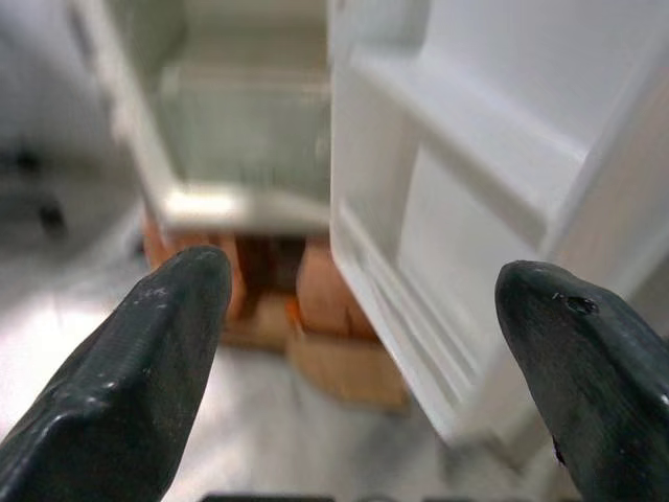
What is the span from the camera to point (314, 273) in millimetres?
797

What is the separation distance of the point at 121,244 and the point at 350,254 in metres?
0.698

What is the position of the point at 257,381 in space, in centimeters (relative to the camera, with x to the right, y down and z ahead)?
(-15.7, 25.3, 84.0)

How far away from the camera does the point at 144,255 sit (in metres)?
1.024

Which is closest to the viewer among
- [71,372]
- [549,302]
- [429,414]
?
[71,372]

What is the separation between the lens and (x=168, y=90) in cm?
71.0

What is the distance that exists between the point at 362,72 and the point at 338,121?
74 millimetres

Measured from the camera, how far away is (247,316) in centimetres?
91.7

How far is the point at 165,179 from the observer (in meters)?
0.805

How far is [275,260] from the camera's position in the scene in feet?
3.314

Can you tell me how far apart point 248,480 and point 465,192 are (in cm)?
61.3

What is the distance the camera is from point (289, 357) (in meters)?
0.825

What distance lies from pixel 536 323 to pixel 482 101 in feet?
1.061

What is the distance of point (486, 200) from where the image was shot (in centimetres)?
35.5

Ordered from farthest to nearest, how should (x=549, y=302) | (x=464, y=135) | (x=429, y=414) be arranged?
1. (x=429, y=414)
2. (x=464, y=135)
3. (x=549, y=302)

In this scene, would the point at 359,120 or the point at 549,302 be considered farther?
the point at 359,120

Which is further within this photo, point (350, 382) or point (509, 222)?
point (350, 382)

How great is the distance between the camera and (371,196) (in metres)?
0.541

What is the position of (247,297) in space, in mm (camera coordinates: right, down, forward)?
(-198, 99, 941)

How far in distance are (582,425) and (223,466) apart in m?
0.777

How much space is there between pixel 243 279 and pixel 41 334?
0.425m

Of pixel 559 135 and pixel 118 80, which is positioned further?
pixel 118 80

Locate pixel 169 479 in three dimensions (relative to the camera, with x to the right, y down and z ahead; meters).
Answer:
(-0.029, 0.039, 0.073)
